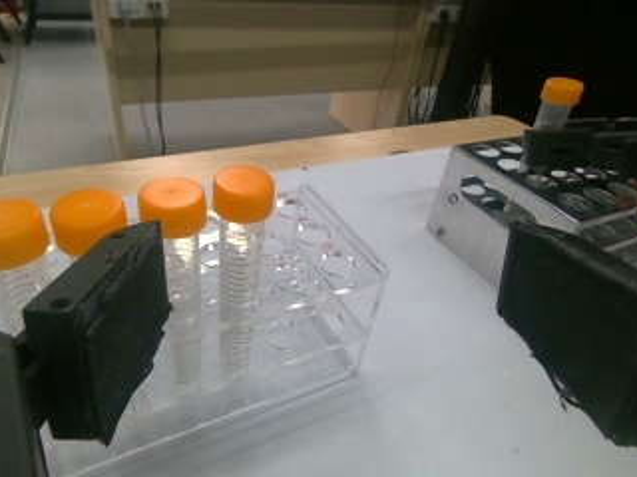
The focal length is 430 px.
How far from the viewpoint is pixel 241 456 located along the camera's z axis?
18.9 centimetres

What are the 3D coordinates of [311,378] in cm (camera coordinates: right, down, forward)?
(-0.4, 7.3, 22.6)

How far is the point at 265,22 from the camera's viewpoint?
1421mm

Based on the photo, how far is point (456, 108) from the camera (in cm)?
149.1

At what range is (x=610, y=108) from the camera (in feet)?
3.662

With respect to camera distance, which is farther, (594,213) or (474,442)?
(594,213)

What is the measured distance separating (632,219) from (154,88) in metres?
1.408

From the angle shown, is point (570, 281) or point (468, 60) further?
point (468, 60)

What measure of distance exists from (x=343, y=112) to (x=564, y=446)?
2193 millimetres

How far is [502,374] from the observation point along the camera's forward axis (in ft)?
0.813

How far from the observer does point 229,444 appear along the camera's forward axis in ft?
0.633

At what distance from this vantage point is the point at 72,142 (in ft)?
6.101

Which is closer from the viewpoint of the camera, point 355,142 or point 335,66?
point 355,142

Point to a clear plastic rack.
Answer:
(315, 307)

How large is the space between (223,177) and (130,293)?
0.250ft

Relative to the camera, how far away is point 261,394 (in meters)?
0.212

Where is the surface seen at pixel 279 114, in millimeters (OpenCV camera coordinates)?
(-219, -690, 2387)

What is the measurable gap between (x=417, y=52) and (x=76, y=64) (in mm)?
2241
